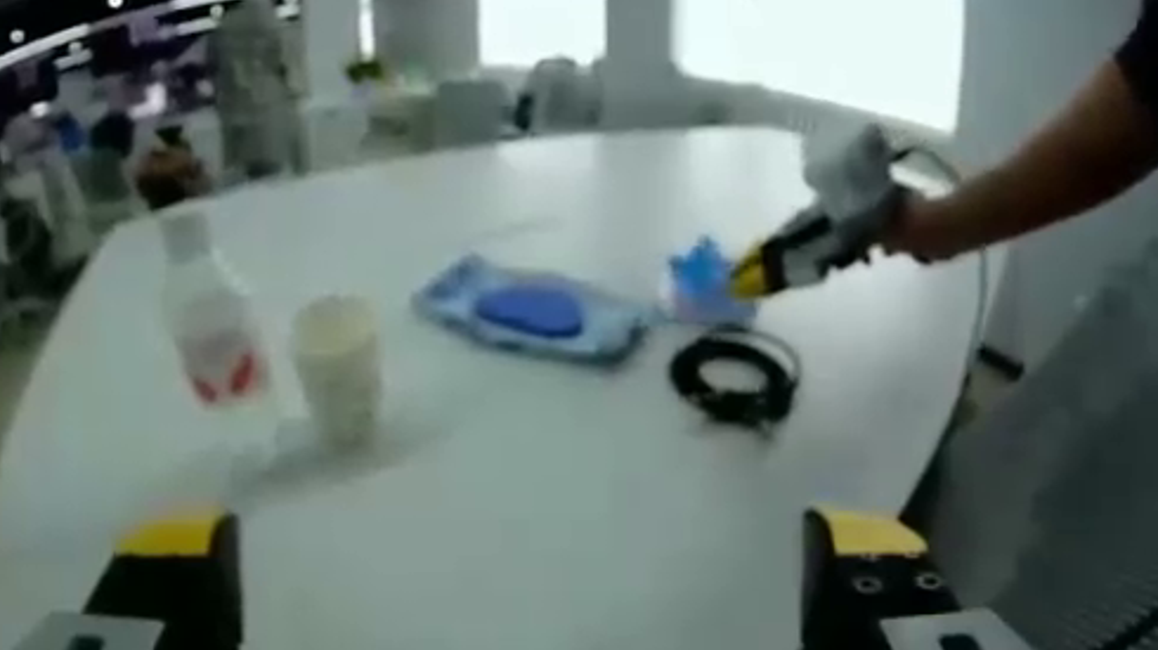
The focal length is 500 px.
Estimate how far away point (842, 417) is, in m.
0.331
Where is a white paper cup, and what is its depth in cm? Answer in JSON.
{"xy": [334, 343], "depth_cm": 29.2}
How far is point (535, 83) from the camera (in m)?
2.659
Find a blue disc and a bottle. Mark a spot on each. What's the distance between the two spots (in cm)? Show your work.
Blue disc: pixel (544, 310), depth ≈ 46.3 cm
Bottle: pixel (206, 303), depth ≈ 24.3 cm
Difference across the image ≈ 19.9 cm
Depth difference = 46.3 - 24.3 = 22.0 cm
Distance = √(difference across the image² + depth difference²) = √(19.9² + 22.0²) = 29.7 cm
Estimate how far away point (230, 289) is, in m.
0.257
